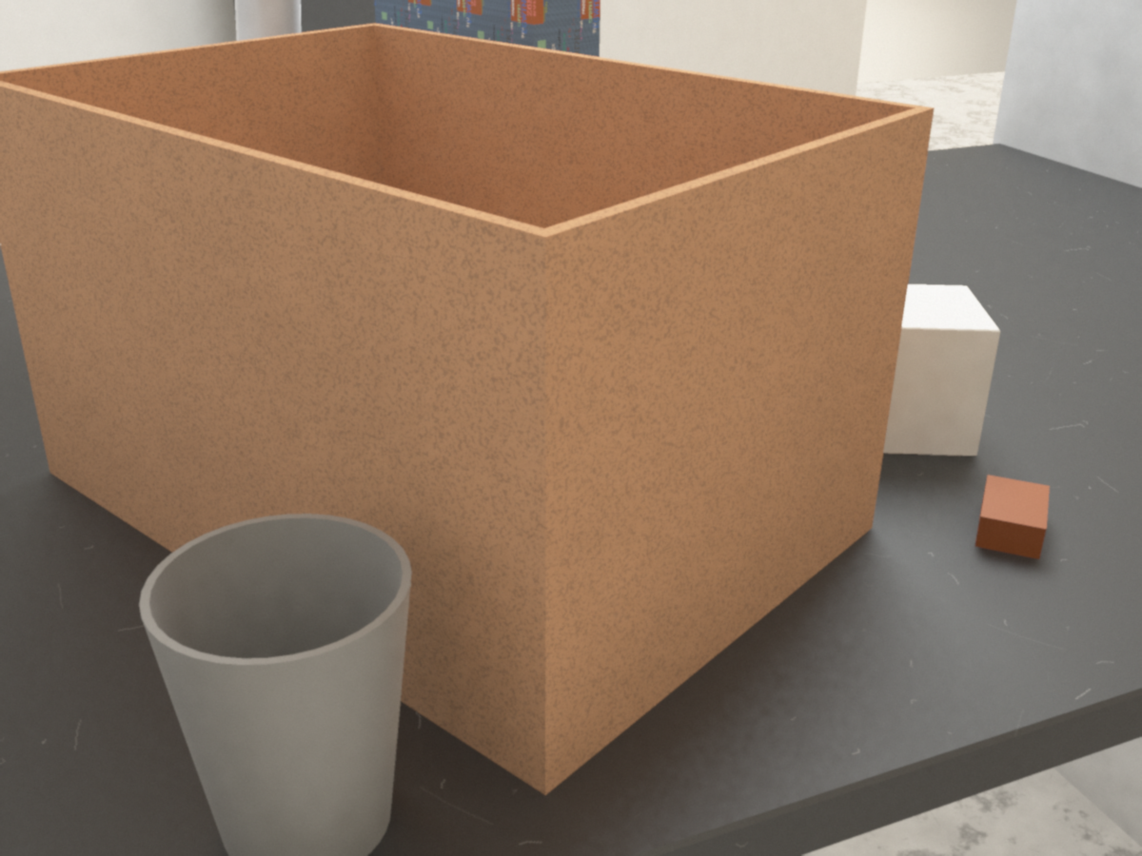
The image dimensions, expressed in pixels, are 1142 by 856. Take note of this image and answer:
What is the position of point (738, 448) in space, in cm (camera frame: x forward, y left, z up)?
(47.7, -6.8, -0.8)

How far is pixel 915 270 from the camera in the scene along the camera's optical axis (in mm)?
996

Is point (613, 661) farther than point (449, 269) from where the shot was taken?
Yes

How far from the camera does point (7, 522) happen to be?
2.019ft

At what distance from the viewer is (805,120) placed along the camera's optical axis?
1.832ft

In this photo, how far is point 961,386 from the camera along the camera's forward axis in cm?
67.3

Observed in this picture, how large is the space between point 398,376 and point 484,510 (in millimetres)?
57

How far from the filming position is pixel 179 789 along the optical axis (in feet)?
1.457

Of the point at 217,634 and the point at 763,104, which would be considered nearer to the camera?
the point at 217,634

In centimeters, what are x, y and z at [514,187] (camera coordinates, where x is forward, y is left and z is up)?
(70.1, 3.4, 14.5)

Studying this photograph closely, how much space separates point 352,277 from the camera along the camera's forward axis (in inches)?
16.29

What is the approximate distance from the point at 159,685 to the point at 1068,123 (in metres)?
1.199

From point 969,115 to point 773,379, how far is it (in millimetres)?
5215

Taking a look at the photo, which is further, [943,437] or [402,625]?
[943,437]

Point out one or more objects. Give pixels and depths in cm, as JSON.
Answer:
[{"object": "cup", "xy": [297, 714], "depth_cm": 36.0}]

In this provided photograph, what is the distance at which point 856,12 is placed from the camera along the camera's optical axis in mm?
5200

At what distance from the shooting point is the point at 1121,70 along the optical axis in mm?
1245

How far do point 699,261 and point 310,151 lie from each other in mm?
394
